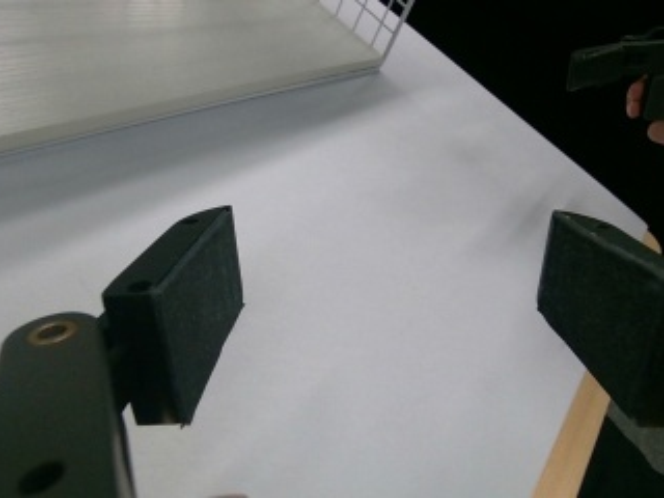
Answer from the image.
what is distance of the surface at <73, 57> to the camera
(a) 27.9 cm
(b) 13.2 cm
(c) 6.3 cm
a
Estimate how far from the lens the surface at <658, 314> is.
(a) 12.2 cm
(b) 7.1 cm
b
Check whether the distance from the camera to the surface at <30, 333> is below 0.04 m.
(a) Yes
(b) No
b
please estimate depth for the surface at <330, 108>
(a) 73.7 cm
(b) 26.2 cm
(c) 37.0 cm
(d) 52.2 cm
c
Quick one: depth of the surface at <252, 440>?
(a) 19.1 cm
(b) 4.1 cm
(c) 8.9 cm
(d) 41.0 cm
a
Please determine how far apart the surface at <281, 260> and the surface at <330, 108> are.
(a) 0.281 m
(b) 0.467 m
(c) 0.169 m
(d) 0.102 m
c
